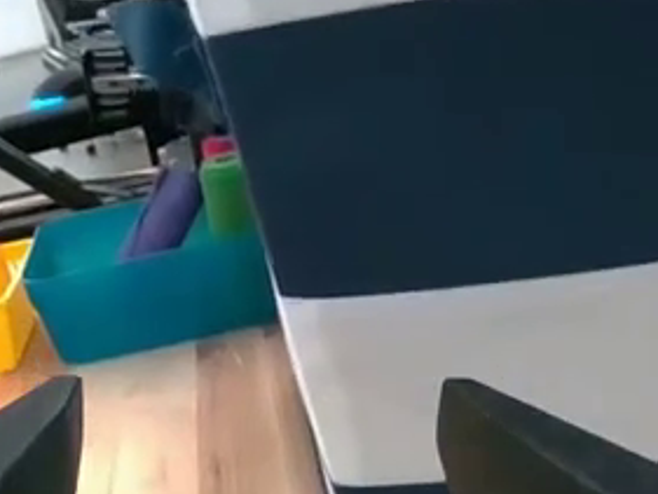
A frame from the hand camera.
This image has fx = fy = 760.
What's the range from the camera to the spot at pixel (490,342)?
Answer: 19.6cm
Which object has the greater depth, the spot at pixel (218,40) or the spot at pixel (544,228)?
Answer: The spot at pixel (544,228)
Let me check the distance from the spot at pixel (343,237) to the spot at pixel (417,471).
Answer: 7.8cm
